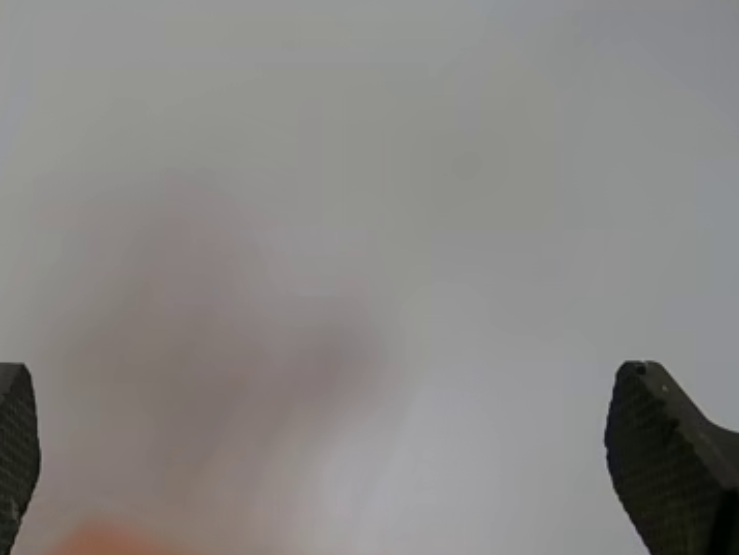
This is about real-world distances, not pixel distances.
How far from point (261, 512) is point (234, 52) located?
8.16 inches

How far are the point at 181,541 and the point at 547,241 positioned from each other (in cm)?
21.9

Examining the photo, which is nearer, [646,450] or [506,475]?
[646,450]

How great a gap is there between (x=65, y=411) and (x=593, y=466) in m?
0.25

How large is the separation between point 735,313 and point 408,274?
0.17m

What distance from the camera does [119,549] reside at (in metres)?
0.38

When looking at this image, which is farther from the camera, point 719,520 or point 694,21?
point 694,21

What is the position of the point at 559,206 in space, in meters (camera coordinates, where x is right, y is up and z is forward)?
(0.087, 0.033, 0.439)

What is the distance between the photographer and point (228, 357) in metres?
0.40

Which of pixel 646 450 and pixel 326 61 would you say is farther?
pixel 326 61

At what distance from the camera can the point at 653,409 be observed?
5.80 inches

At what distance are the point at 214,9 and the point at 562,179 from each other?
0.584ft

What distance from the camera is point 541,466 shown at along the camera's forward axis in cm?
43.5

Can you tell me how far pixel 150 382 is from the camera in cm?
39.0

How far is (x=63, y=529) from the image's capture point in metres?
0.38

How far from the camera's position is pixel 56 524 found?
1.238 feet

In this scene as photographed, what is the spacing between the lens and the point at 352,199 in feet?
1.36

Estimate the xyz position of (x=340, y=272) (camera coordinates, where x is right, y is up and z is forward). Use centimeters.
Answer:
(-1.4, 0.2, 41.3)

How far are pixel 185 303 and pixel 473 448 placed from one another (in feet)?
0.49

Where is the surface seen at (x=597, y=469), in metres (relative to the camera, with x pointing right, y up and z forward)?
(0.107, -0.092, 0.441)

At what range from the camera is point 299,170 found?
0.41 meters
